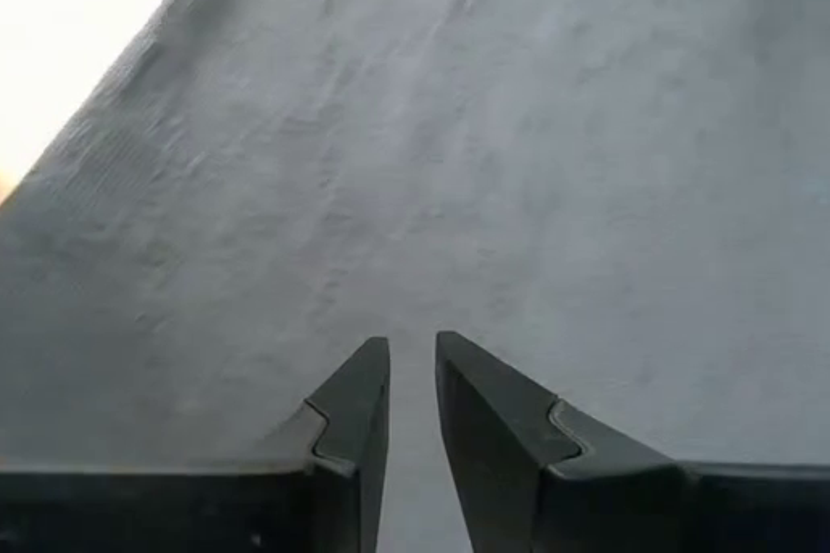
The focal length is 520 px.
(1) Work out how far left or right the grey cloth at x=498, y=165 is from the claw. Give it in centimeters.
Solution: 4.6 cm right, more or less.
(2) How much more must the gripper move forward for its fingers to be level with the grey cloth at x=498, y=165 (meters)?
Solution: Still 0.137 m.
